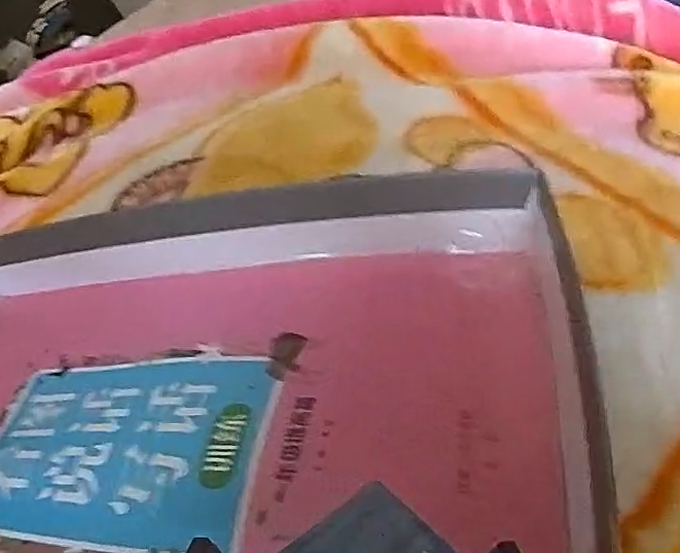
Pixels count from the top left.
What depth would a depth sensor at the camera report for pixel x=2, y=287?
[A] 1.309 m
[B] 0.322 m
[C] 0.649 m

B

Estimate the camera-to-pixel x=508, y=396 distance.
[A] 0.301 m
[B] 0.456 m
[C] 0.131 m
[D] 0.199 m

D

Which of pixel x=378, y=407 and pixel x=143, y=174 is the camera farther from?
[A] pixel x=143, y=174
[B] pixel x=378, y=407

A

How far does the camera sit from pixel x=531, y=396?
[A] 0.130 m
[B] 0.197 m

B

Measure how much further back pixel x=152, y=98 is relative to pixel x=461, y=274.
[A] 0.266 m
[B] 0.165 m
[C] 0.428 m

A

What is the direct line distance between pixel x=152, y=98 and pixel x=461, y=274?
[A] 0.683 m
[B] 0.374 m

B

